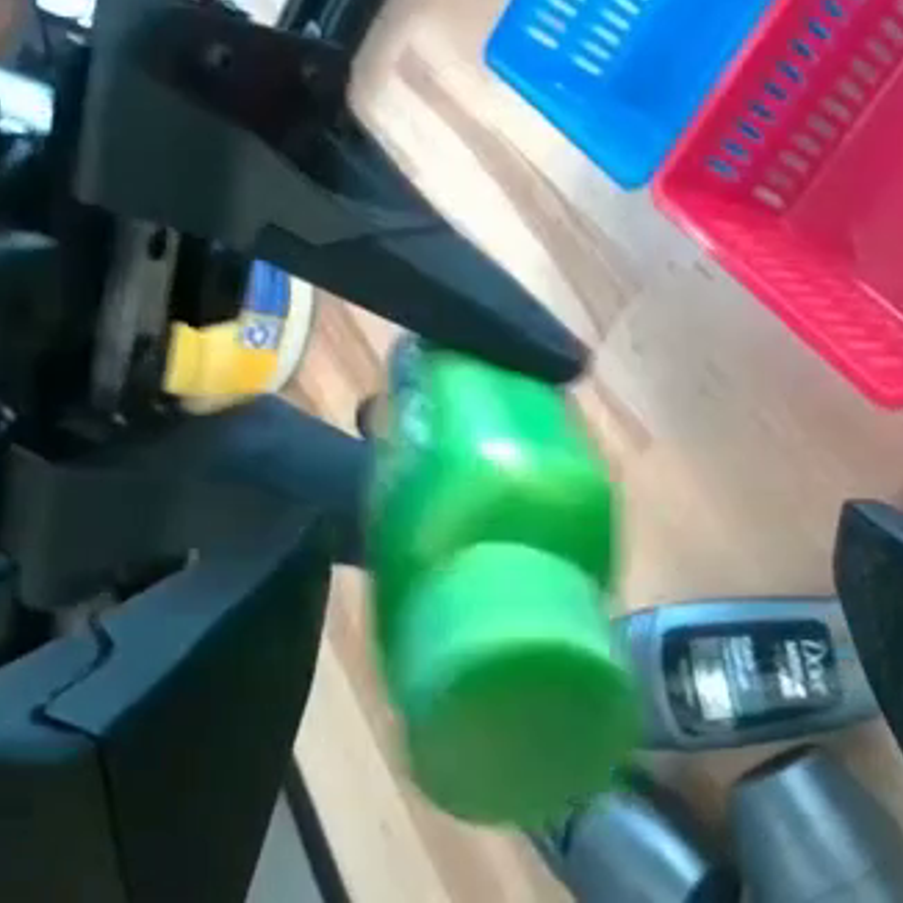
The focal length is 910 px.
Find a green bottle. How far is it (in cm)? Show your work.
Position in the image: (494, 488)
Edges: (374, 600), (613, 572)
Size in the image = sqrt((613 - 374)^2 + (600 - 572)^2) = 241 px
Actual size ≈ 2.6 cm
Depth = focal length * actual size / size in the image = 910 * 2.6 / 241 = 9.8 cm
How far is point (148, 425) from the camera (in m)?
0.166
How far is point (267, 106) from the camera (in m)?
0.146
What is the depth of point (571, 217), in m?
0.389
